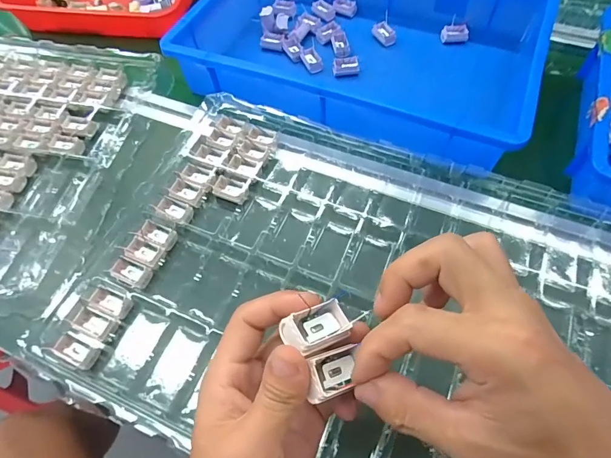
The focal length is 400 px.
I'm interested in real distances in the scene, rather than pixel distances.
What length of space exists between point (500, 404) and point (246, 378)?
0.125 metres

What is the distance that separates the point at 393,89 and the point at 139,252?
1.299 ft

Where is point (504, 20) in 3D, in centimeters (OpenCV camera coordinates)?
(27.9, -29.3, 56.2)

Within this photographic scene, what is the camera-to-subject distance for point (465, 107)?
529mm

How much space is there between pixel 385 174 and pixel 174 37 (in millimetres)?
312

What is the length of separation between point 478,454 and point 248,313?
127mm

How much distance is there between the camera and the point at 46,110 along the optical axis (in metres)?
0.502

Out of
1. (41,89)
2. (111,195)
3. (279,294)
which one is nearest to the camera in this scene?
(279,294)

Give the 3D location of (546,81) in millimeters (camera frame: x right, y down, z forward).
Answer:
(376, -230, 625)

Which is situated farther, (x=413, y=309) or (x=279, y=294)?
(x=279, y=294)

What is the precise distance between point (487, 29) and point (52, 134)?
0.599 meters

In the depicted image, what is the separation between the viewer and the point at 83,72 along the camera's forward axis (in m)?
0.539

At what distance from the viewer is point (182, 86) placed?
1.836 feet

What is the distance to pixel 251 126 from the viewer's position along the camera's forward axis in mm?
478

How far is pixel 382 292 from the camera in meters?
0.197

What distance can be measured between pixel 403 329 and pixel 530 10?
56.6 cm

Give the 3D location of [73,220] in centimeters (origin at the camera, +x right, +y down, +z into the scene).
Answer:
(-24.8, -0.9, 42.8)

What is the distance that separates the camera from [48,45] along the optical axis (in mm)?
557

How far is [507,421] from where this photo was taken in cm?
16.3

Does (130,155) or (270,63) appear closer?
(130,155)

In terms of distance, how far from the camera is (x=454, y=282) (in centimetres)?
18.3

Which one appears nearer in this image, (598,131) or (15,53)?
(598,131)

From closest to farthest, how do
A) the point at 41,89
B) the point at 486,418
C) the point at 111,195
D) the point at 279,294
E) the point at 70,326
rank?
the point at 486,418, the point at 279,294, the point at 70,326, the point at 111,195, the point at 41,89
